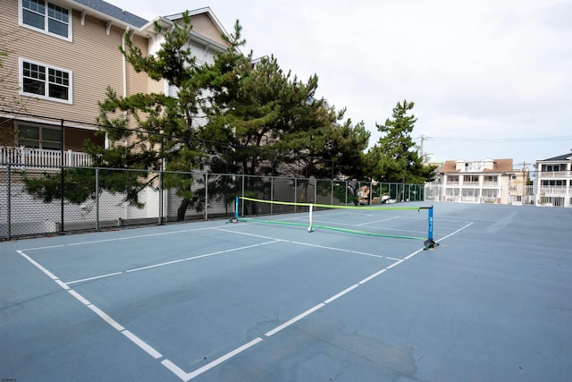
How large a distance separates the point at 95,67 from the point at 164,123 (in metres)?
6.47

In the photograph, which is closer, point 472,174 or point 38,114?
point 38,114

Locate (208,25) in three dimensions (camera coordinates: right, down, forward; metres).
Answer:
(-4.81, -10.28, 18.45)

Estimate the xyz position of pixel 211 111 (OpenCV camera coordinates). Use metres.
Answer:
(-3.85, -4.11, 15.32)

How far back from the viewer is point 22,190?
9.71 meters

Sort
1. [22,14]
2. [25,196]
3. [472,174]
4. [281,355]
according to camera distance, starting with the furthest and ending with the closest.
1. [472,174]
2. [22,14]
3. [25,196]
4. [281,355]

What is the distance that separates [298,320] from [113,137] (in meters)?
11.5

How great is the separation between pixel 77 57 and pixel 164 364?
17530mm

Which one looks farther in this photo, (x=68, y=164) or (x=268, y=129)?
(x=268, y=129)

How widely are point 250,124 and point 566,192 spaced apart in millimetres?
46169

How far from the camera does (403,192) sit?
31.4 metres

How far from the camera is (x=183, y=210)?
1327 centimetres

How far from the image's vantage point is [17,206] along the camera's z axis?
11.1 meters

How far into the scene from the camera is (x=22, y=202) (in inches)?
420

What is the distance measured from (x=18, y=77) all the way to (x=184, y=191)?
29.3 ft

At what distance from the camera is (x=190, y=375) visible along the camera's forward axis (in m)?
2.46

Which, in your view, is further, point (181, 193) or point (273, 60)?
point (273, 60)

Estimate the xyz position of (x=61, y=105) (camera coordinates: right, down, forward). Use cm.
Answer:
(-1085, -414, 1432)

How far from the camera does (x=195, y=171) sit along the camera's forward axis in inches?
533

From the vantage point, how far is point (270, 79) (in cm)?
1642

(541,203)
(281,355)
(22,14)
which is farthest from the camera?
(541,203)

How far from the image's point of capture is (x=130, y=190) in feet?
38.1

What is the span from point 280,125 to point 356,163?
24.2 feet
